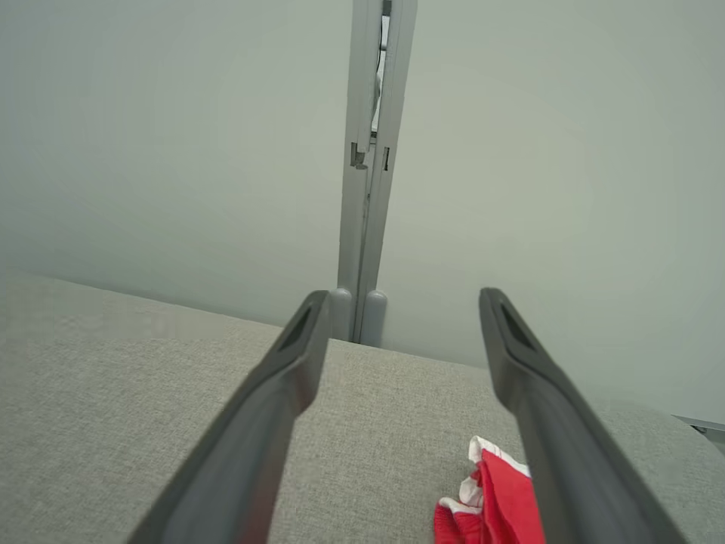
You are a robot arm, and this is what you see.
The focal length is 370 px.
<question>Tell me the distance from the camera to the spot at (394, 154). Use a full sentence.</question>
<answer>The distance from the camera to the spot at (394, 154) is 328 mm.</answer>
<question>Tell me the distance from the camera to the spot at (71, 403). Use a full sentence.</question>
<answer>The distance from the camera to the spot at (71, 403) is 255 mm.</answer>
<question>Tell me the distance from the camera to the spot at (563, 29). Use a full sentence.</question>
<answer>The distance from the camera to the spot at (563, 29) is 267 mm.</answer>
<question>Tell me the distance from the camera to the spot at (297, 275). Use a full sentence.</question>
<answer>The distance from the camera to the spot at (297, 275) is 455 mm.</answer>
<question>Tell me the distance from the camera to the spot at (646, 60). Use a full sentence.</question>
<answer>The distance from the camera to the spot at (646, 60) is 294 mm.</answer>
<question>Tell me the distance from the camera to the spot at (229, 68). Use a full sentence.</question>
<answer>The distance from the camera to the spot at (229, 68) is 345 mm.</answer>
